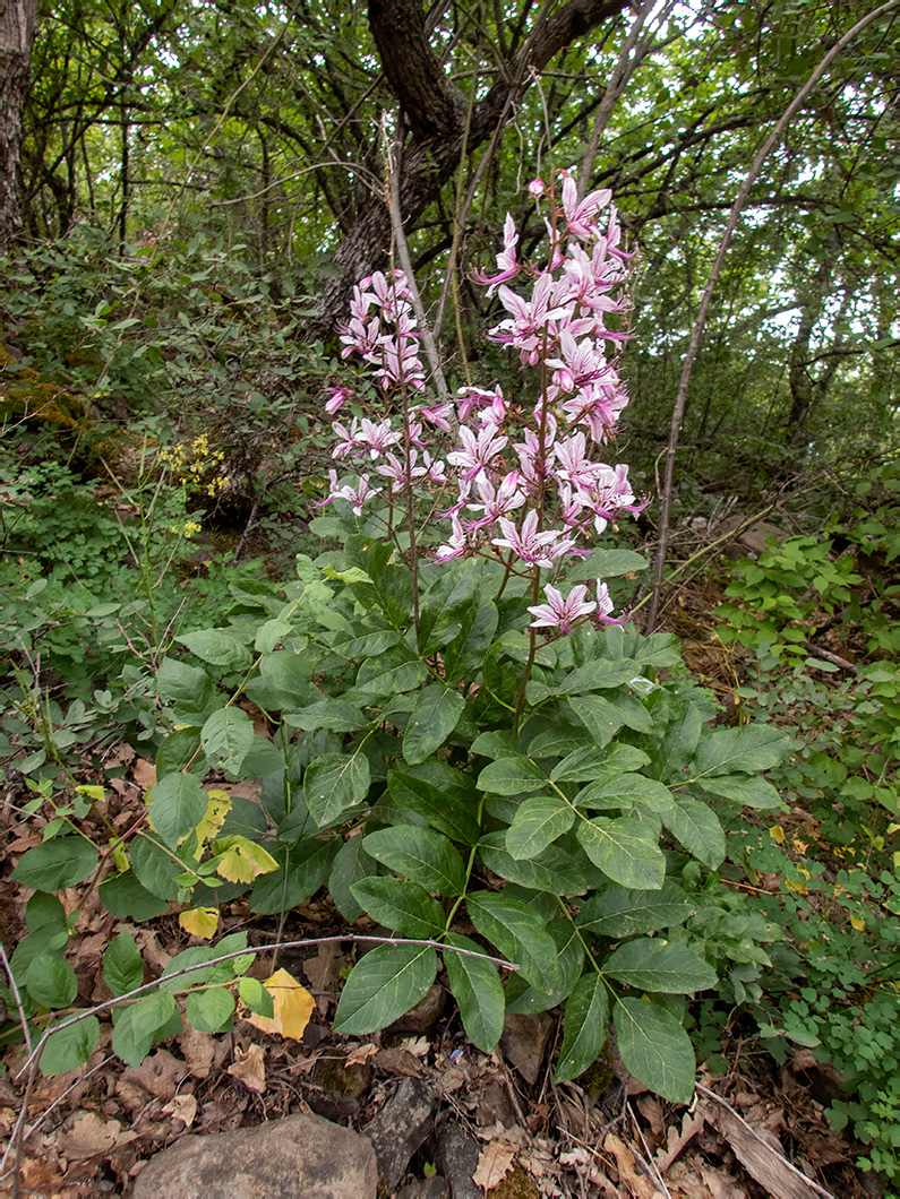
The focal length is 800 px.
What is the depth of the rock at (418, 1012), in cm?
57.5
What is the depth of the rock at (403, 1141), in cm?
51.5
